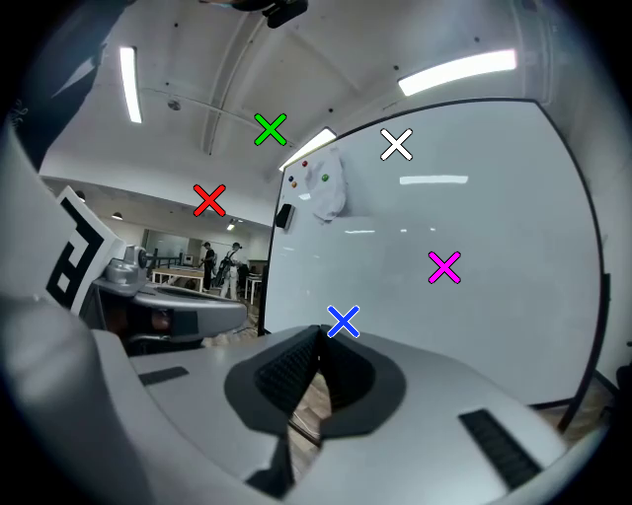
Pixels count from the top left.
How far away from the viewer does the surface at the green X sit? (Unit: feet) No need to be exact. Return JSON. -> {"result_ft": 7}
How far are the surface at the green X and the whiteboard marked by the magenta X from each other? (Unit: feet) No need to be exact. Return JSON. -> {"result_ft": 10}
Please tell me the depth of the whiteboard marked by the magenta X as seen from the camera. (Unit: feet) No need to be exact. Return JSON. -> {"result_ft": 1}
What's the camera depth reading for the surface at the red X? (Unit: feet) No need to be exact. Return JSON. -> {"result_ft": 9}
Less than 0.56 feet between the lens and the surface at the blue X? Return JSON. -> {"result": false}
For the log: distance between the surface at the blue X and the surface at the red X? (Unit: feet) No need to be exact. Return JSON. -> {"result_ft": 12}
